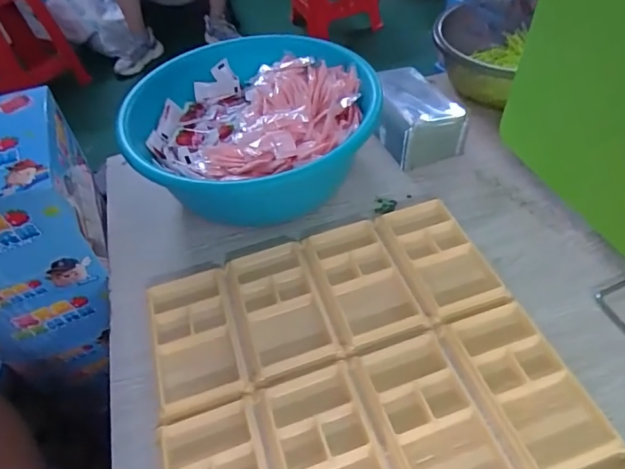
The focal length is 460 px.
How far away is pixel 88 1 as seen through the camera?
2.056m

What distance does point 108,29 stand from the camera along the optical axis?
6.796 feet

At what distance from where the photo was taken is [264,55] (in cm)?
59.1

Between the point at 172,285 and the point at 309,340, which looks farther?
the point at 172,285

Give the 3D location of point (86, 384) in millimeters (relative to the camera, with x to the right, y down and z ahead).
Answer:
(-289, 191, 586)

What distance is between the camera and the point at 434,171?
21.82 inches

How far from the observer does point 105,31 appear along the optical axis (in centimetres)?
206.8

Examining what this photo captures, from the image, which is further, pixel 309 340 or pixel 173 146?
pixel 173 146

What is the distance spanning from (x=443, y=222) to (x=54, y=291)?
404 millimetres

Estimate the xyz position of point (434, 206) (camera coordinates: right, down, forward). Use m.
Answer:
(0.134, -0.031, 0.500)

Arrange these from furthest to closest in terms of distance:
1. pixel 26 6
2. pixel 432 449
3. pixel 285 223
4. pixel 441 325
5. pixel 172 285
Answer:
pixel 26 6
pixel 285 223
pixel 172 285
pixel 441 325
pixel 432 449

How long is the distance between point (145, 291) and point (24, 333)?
15.2 cm

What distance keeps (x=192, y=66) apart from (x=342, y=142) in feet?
0.811

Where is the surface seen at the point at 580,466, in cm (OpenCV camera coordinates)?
(19.2, 16.6, 32.9)

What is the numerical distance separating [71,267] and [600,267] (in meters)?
0.513

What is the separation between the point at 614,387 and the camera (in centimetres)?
36.4

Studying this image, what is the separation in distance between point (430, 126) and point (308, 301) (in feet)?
0.823

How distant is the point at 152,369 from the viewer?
1.334ft

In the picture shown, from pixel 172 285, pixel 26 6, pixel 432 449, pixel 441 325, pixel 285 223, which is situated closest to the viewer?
pixel 432 449

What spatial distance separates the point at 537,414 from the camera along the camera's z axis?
1.163ft

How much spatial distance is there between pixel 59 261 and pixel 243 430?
237 mm

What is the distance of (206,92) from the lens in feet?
1.913
